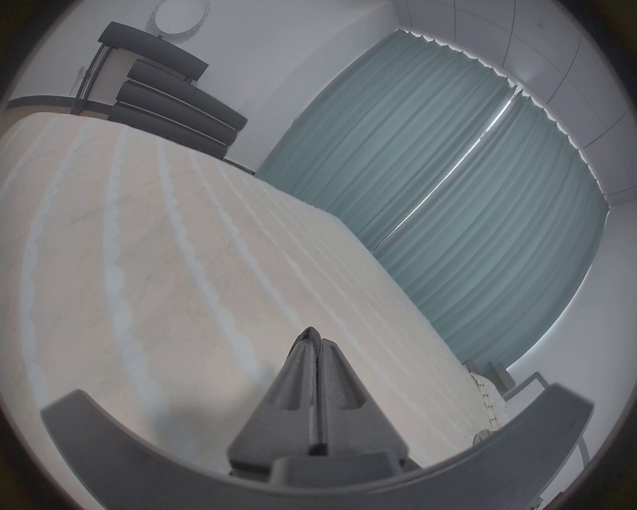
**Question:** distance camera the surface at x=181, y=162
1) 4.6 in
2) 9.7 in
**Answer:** 2)

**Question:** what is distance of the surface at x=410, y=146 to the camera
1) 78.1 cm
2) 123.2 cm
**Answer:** 2)

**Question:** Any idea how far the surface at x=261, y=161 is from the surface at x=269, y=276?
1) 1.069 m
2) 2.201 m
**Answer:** 2)

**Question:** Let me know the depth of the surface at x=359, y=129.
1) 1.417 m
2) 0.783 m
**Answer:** 1)

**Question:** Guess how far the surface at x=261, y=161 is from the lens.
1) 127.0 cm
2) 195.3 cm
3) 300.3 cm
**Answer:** 2)

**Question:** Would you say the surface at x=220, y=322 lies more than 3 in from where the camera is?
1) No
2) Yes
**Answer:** 2)

